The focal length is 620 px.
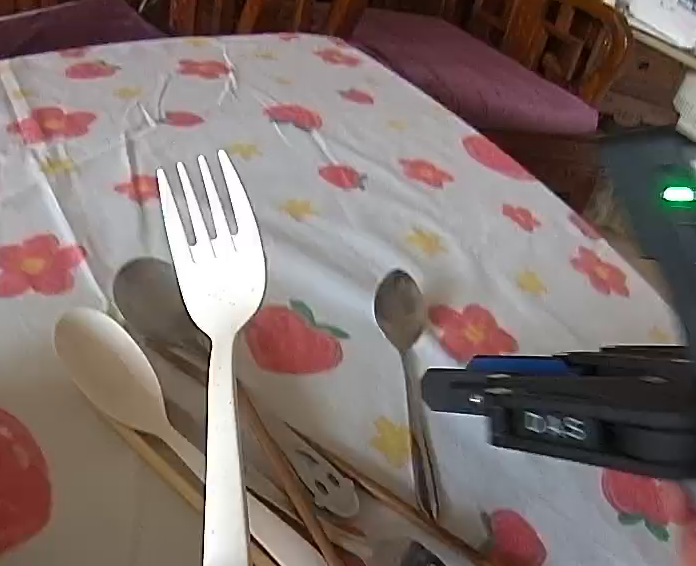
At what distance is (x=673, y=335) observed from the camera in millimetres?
421

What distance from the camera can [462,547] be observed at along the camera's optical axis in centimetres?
23.3

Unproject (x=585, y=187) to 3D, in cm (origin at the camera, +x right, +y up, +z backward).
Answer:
(53.3, 23.7, -130.9)

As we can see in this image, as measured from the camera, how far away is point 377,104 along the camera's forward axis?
0.580m

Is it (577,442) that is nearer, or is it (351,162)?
(577,442)

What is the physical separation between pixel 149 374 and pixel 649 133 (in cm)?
20.8

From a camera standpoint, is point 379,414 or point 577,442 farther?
point 379,414

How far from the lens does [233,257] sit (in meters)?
0.209

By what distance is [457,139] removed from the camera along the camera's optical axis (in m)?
0.561

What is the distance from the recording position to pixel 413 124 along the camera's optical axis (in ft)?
1.846

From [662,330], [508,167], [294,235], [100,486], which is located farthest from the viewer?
[508,167]

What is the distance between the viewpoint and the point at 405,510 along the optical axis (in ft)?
0.790

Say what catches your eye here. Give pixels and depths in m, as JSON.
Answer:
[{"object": "cream plastic fork", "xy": [217, 287], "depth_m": 0.201}, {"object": "cream spoon", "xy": [111, 376], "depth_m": 0.238}]

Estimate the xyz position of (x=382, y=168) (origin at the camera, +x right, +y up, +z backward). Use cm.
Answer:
(2.8, 8.9, -47.2)

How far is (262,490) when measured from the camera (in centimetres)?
23.1

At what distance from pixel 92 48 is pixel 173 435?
49.2 centimetres

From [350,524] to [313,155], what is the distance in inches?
11.83
